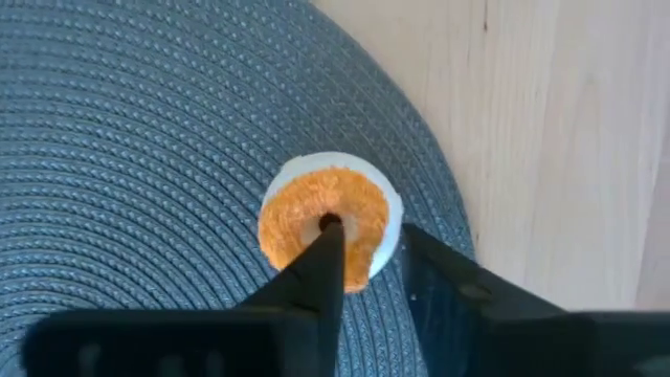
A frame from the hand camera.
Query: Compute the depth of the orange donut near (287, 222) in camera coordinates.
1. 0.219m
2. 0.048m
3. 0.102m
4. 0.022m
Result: 3. 0.102m
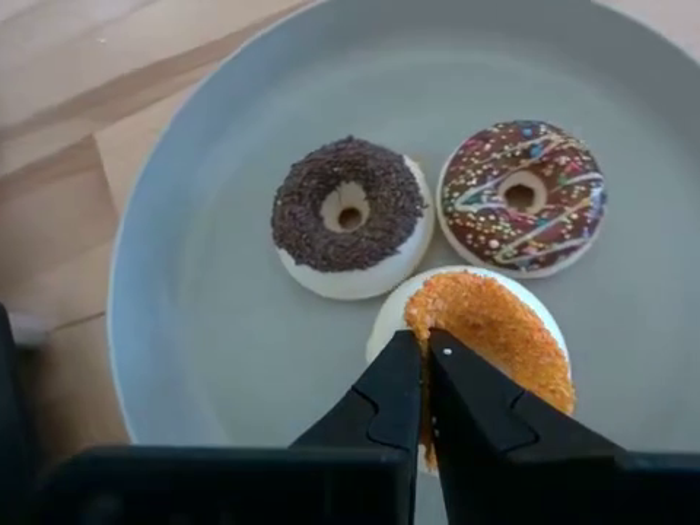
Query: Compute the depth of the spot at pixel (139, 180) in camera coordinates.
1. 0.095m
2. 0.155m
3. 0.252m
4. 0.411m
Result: 2. 0.155m
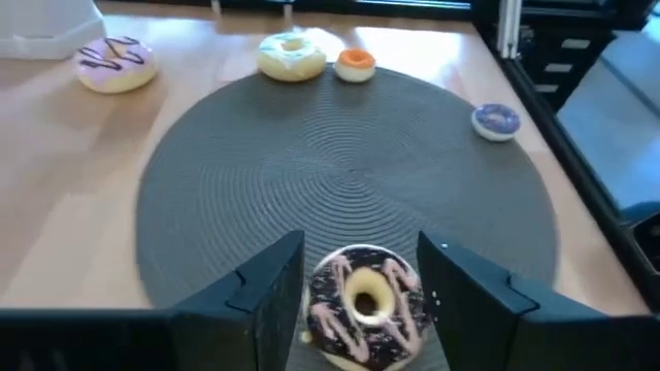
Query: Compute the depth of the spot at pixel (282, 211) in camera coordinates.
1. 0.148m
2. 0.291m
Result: 2. 0.291m
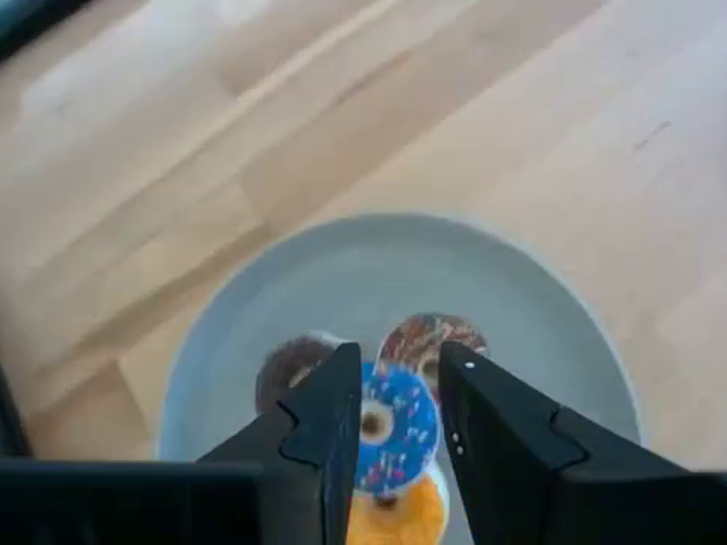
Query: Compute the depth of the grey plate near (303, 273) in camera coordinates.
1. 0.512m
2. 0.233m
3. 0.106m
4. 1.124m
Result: 2. 0.233m
